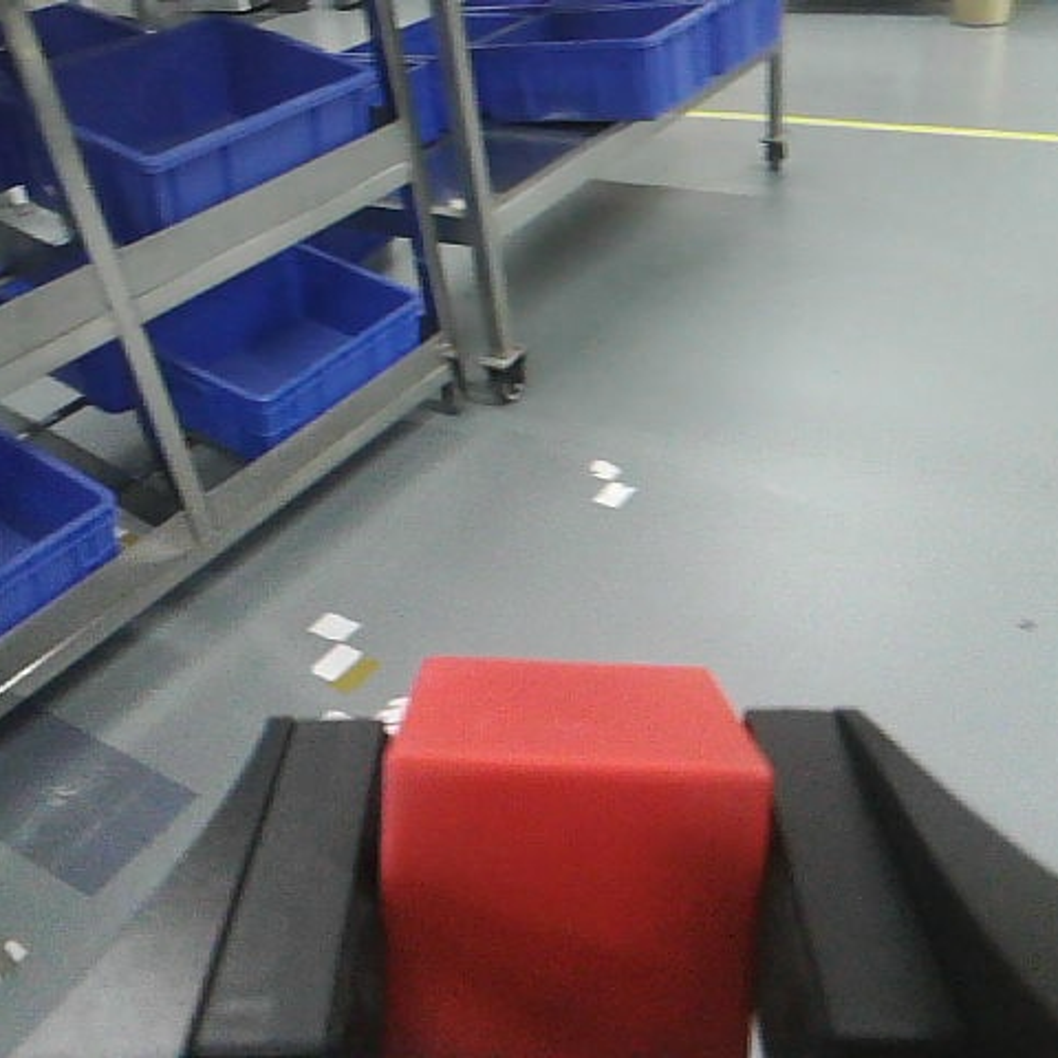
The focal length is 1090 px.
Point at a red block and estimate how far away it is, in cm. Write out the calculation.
Location: (574, 810)
Opposite edges: (382, 858), (763, 858)
Apparent size = 763 − 382 = 381 px
Actual size ≈ 3.5 cm
Distance from the camera = focal length × actual size ÷ apparent size = 1090 × 3.5 ÷ 381 = 10.0 cm
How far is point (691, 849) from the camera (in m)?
0.094
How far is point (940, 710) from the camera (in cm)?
142.5
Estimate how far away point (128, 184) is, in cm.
146.4
